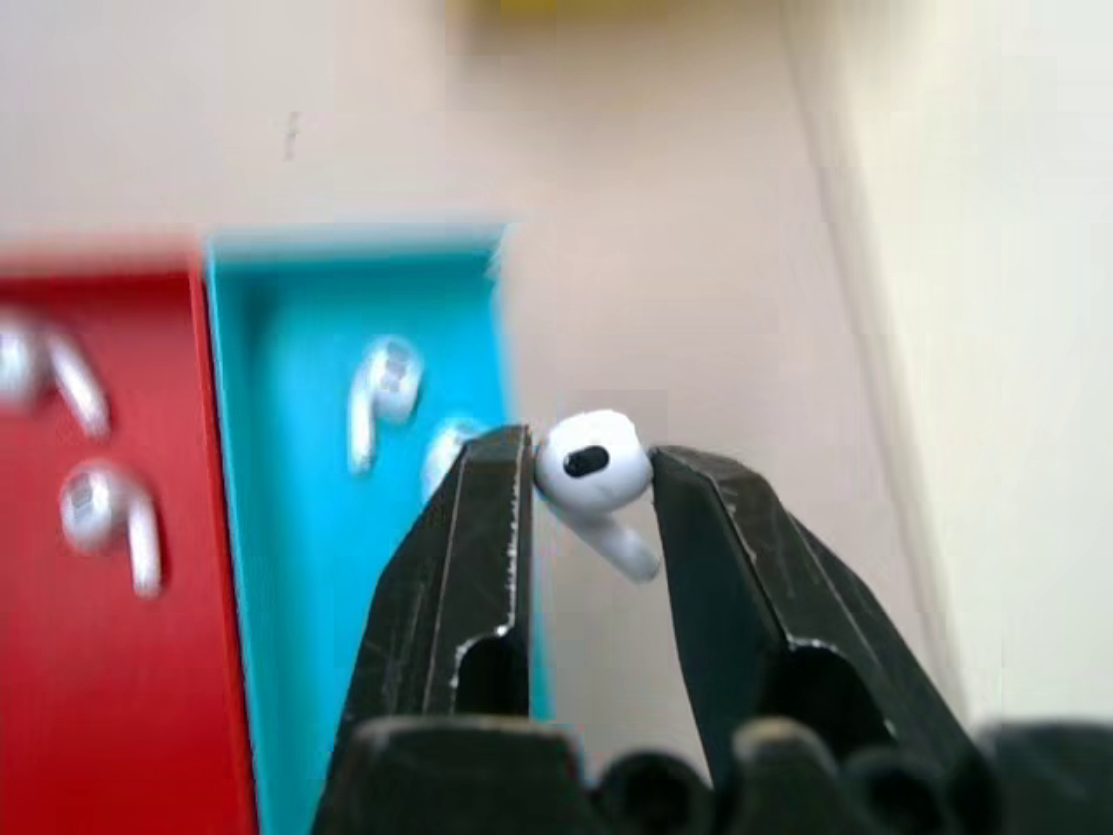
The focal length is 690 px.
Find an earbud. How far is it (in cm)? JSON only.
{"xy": [592, 472], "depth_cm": 9.8}
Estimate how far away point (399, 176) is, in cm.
18.8
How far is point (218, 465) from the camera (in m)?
0.149
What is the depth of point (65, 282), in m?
0.161
